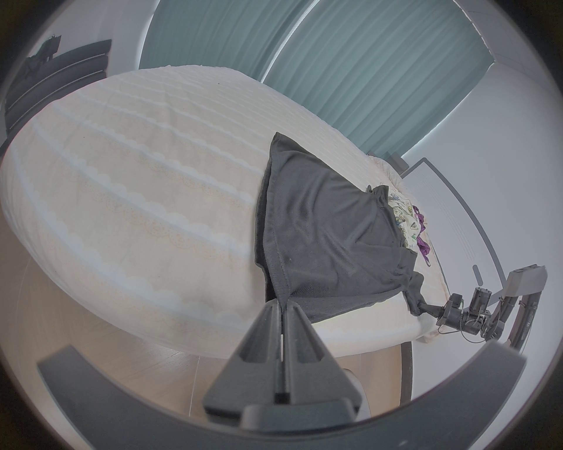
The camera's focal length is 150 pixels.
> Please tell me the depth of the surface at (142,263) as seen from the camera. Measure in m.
0.107 m
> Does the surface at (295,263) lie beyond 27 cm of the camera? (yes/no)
no
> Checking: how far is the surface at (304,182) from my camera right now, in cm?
29.9 cm
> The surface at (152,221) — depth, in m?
0.130 m
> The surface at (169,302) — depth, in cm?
10.7 cm
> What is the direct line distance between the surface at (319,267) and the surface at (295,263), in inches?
1.6 in
